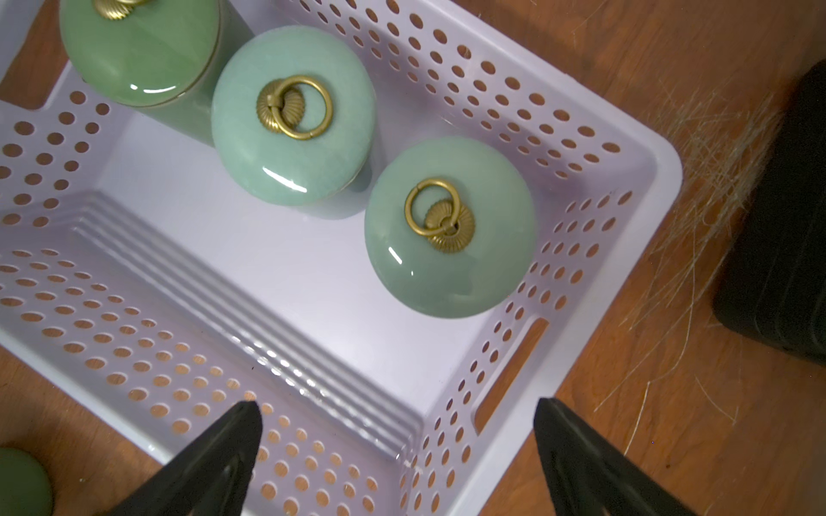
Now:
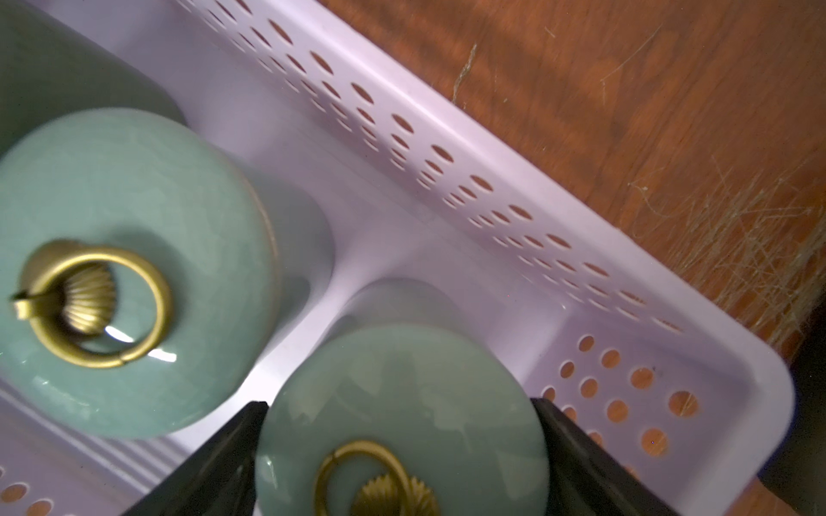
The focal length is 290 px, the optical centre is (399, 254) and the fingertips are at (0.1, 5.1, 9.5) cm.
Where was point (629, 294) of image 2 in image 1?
[584, 129]
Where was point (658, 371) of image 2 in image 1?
[612, 192]
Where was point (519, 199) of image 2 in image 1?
[511, 68]
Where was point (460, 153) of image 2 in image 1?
[475, 44]
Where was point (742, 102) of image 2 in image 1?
[678, 40]
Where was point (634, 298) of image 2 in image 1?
[587, 132]
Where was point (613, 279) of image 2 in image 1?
[572, 118]
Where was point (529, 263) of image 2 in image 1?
[526, 154]
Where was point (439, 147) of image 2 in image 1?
[462, 46]
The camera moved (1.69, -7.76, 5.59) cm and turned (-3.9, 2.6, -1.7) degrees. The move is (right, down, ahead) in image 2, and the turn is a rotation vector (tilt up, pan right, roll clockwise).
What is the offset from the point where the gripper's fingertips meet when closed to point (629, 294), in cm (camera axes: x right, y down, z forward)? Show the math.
In image 1: (584, 129)
Lens distortion: small, but non-square pixels can throw off triangulation
Depth ≈ 8.9 cm
Right of the camera = (x − centre x) × depth ÷ focal length = (629 − 399) × 8.9 ÷ 290 = 7.1 cm
Down from the camera = (y − centre y) × depth ÷ focal length = (294 − 254) × 8.9 ÷ 290 = 1.2 cm
From the fingertips = (right, down, depth) − fingertips = (7.1, 1.2, 8.9) − (0.1, 5.1, 9.5) = (7.0, -3.9, -0.6) cm
Is that point where the fingertips would close? no
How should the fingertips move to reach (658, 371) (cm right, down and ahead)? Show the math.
In image 1: (612, 192)
Lens distortion: small
With the camera's turn undone = (612, 192) rotated by (3.9, -2.6, 1.7) degrees = (598, 179)
Disparity in y = 179 − 371 = -192 px
Pixels from centre = 179 − 254 = -75 px
Depth = (focal length × move down − pixels from centre × move ahead) ÷ disparity = (290 × (-7.76) − (-75) × 5.59) ÷ (-192) = (-2250.4 − (-419.25)) ÷ (-192) = -1831.15 ÷ (-192) = 9.5 cm
Right of the camera ≈ 8.5 cm
Down from the camera ≈ 3.6 cm
From the fingertips = (right, down, depth) − fingertips = (8.5, 3.6, 9.5) − (0.1, 5.1, 9.5) = (8.4, -1.5, 0.0) cm
Is that point where the fingertips would close? no
